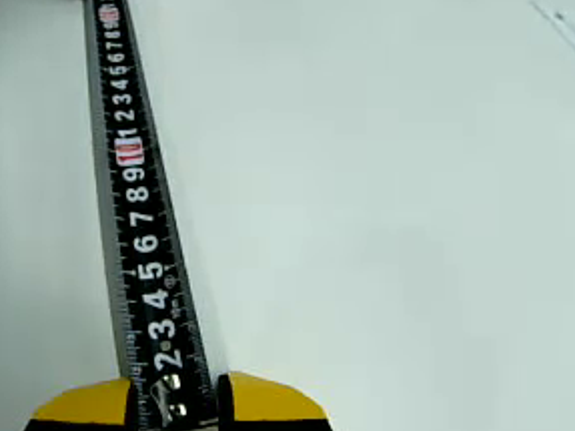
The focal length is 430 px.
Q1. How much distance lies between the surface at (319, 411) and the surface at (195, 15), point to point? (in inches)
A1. 8.4

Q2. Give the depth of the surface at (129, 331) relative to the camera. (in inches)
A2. 4.7

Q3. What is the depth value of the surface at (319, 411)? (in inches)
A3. 3.5

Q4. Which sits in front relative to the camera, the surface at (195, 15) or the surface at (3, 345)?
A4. surface at (3, 345)

